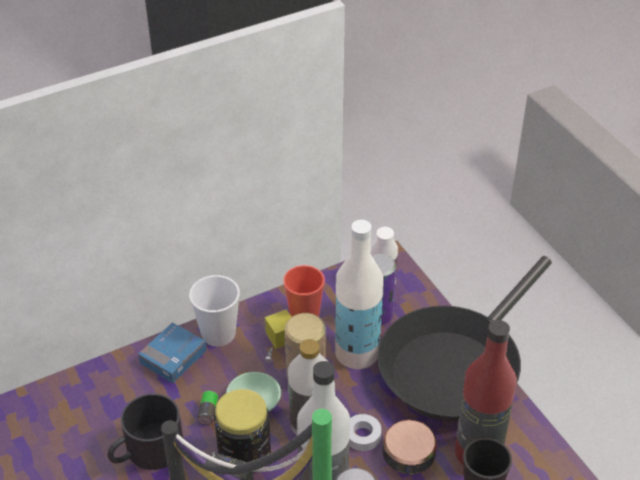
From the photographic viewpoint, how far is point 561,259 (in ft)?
10.986

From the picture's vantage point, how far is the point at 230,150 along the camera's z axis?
2.116 metres

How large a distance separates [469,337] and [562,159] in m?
1.341

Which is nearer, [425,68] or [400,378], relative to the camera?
[400,378]

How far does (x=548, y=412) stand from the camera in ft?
9.661

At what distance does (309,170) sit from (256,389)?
1.794 ft

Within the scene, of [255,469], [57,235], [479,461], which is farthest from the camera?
[57,235]

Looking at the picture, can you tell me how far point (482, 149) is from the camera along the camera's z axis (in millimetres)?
3716

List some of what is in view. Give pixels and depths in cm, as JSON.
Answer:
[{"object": "can", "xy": [409, 447], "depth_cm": 176.1}]

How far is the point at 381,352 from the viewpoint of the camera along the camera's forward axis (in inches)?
74.55

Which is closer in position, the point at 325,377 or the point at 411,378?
the point at 325,377

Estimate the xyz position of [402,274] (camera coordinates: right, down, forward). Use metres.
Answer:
(0.153, 0.064, 2.080)

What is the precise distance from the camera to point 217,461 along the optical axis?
1.553 m

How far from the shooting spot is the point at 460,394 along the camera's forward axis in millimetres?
1875

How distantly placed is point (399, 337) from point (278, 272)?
0.529 meters

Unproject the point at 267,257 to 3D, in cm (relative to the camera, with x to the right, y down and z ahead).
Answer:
(-11.1, 3.7, 236.1)

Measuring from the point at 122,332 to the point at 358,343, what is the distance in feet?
2.054

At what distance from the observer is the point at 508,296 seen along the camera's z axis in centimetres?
196.6
